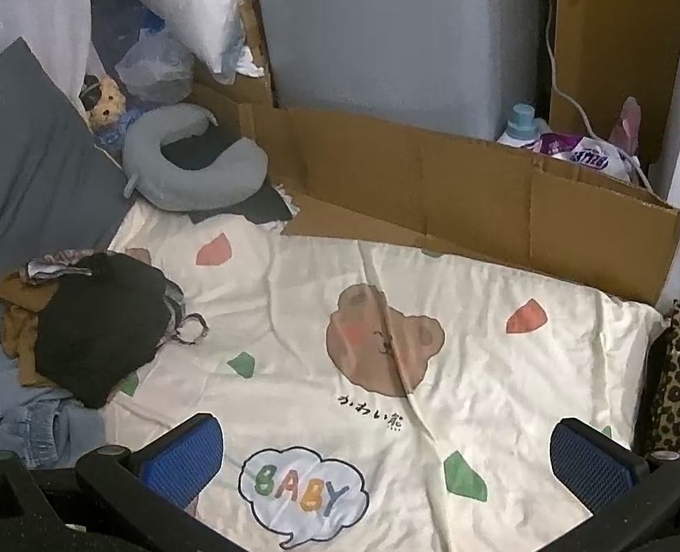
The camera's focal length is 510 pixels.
How far back from the lens is point 351,415? (Unit: m)
Answer: 0.75 metres.
How far from the camera would you say point 122,134 is? (Unit: m)
Answer: 1.04 metres.
Estimate the distance from the camera to point 73,24. (Unit: m)
Answer: 0.89 metres.
Tell me the distance from the camera to point 299,50. (Unit: m)
Answer: 0.98 metres.
